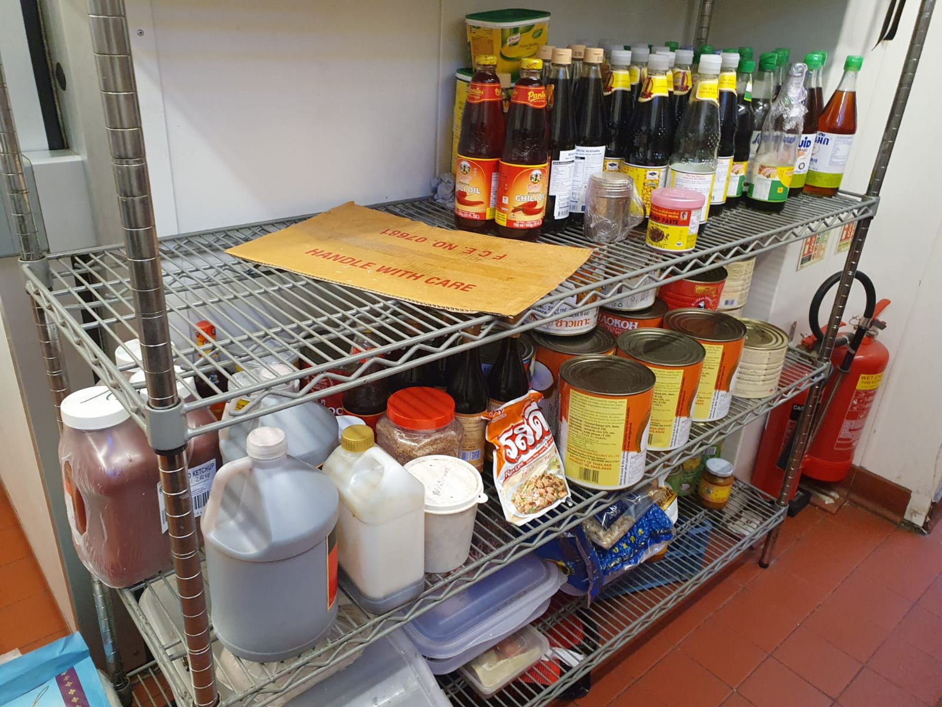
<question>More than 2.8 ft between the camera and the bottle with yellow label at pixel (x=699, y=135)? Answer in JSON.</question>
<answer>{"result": true}</answer>
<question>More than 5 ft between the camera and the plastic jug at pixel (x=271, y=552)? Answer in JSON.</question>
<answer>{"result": false}</answer>
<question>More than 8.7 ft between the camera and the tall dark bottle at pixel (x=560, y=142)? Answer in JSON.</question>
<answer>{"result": false}</answer>
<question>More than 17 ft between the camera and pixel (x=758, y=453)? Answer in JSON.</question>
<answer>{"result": false}</answer>
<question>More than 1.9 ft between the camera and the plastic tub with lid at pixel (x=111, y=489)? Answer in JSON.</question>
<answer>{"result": true}</answer>
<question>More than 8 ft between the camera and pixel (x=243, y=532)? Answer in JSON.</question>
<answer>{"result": false}</answer>
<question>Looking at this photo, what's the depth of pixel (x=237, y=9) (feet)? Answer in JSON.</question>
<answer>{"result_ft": 4.8}</answer>
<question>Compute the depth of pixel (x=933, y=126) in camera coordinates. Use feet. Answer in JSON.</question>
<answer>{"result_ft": 6.9}</answer>
